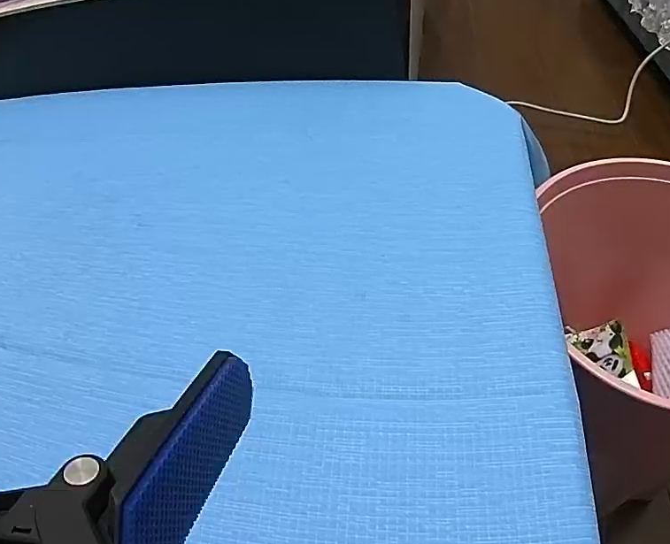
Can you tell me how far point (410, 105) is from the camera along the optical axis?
41.9 centimetres

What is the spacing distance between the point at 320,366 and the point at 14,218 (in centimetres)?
27.8

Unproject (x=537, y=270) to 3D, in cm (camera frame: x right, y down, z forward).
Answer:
(11.2, 0.0, 28.7)

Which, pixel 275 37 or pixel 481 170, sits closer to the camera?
pixel 481 170

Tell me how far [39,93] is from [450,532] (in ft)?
1.849

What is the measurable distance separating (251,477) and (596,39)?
140.9cm

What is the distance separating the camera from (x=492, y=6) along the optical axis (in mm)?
1408

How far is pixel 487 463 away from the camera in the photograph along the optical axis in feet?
0.709

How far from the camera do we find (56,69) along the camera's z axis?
0.487 meters

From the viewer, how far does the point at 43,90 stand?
1.664 ft

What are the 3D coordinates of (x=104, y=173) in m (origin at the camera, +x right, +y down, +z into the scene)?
(-0.183, -0.070, 0.395)

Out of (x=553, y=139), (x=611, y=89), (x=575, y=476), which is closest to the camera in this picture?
(x=575, y=476)

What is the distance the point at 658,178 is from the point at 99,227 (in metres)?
0.442

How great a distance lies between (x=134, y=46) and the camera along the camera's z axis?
458 mm

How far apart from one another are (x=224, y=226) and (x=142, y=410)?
0.132 meters

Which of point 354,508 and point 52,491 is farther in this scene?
point 354,508

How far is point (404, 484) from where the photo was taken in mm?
216

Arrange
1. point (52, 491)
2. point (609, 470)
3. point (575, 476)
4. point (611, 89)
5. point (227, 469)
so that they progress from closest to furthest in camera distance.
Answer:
point (52, 491) → point (575, 476) → point (227, 469) → point (609, 470) → point (611, 89)

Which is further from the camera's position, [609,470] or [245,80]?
[245,80]

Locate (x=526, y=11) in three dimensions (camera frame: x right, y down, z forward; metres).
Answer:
(0.530, -0.755, 1.374)

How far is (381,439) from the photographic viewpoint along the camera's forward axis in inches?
9.12

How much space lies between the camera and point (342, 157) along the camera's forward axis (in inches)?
14.86

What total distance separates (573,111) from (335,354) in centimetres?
89.7
